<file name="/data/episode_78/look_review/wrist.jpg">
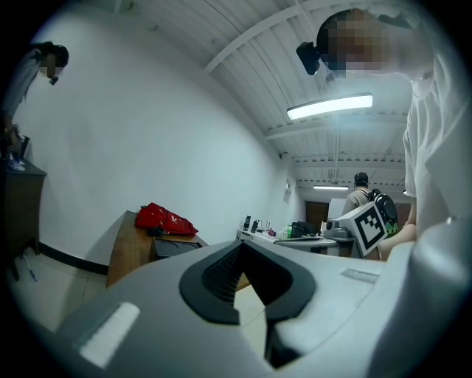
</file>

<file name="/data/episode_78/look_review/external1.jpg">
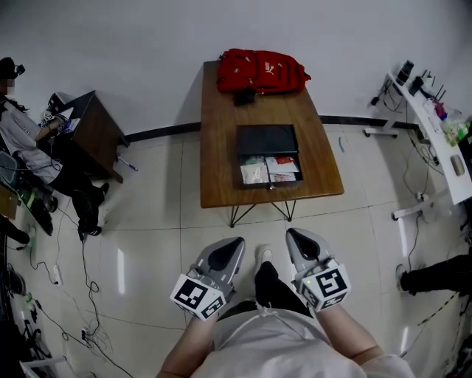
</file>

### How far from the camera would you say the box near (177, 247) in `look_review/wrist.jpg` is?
43 centimeters

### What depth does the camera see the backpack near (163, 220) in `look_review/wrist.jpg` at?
72 centimeters

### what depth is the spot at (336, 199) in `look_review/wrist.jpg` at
417 centimeters

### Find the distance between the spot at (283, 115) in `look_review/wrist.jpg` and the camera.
182 centimeters

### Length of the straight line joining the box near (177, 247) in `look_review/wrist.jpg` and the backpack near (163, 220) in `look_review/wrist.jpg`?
40 centimeters

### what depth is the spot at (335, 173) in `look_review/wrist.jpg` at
268 centimeters

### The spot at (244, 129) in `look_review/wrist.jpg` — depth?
181 centimeters

